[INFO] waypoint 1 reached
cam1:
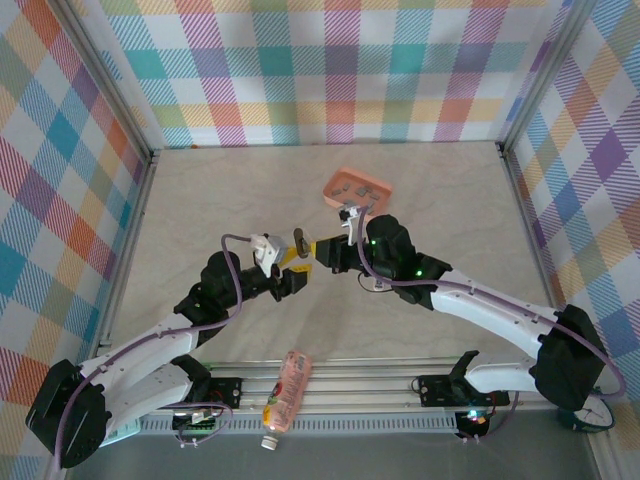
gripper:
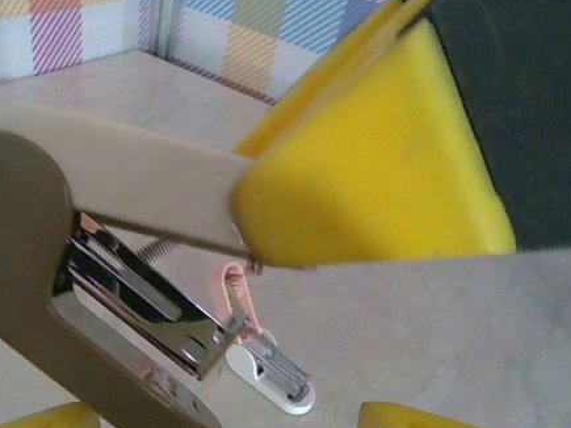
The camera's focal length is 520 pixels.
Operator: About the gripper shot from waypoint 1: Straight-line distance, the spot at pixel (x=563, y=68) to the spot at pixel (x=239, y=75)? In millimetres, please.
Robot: Around 809 millimetres.
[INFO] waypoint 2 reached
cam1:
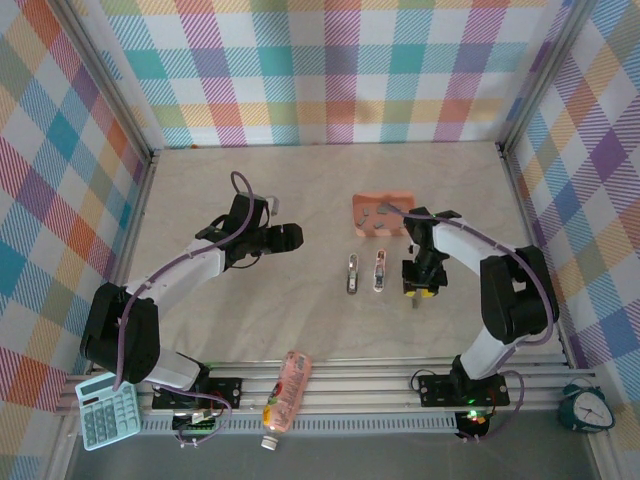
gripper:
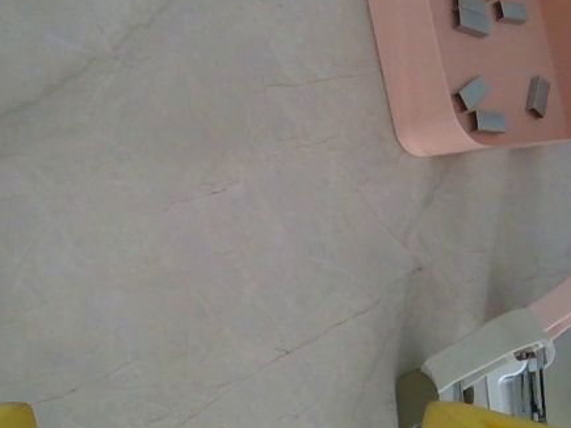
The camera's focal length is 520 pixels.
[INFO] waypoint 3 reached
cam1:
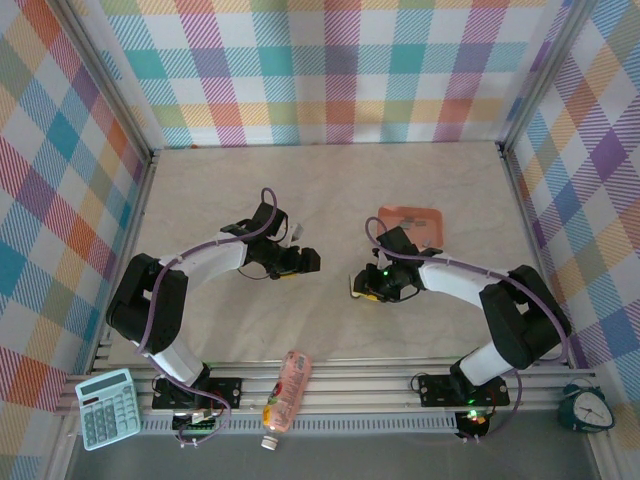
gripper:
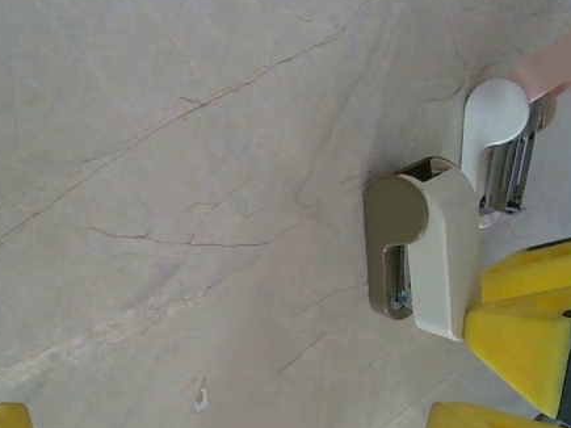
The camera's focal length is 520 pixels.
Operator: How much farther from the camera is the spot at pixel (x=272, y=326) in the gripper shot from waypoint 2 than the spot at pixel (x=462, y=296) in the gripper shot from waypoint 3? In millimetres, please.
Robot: 45 millimetres.
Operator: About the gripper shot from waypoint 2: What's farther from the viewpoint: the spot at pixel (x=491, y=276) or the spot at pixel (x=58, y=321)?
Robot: The spot at pixel (x=491, y=276).
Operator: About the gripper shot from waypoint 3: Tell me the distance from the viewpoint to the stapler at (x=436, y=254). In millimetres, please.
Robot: Around 183 millimetres.
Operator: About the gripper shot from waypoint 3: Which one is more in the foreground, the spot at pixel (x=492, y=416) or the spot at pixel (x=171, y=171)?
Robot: The spot at pixel (x=492, y=416).
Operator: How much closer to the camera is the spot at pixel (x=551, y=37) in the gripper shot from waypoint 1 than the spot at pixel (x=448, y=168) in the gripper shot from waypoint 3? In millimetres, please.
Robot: 118 millimetres.
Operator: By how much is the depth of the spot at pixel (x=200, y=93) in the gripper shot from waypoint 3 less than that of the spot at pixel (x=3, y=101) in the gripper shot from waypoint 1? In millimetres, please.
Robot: 449 millimetres.
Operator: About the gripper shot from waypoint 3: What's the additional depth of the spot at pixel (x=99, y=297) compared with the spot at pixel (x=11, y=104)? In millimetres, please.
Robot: Around 23 millimetres.
